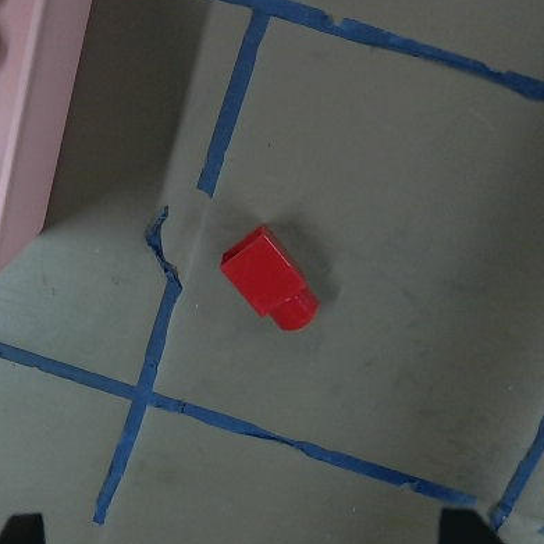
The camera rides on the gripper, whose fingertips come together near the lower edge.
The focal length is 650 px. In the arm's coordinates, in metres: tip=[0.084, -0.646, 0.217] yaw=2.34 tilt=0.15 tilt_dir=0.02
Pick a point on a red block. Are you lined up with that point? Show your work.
Red block: at (258, 265)
Spot straight below the gripper: (249, 305)
Gap right in the picture: about 0.005 m
Gap up in the picture: about 0.031 m
Picture right, in the arm's axes = (cos(yaw), sin(yaw)) = (cos(2.34), sin(2.34)) = (-0.696, 0.718)
Picture up, in the arm's axes = (-sin(yaw), cos(yaw)) = (-0.718, -0.696)
Move = gap right * picture right + gap up * picture up = 0.005 * (-0.696, 0.718) + 0.031 * (-0.718, -0.696) = (-0.026, -0.018) m
Target = tip + move = (0.084, -0.646) + (-0.026, -0.018) = (0.058, -0.664) m
Length of the move = sqrt((-0.026)^2 + (-0.018)^2) = 0.032 m
Lined up (within 0.02 m)? 0.032 >= 0.02, so no
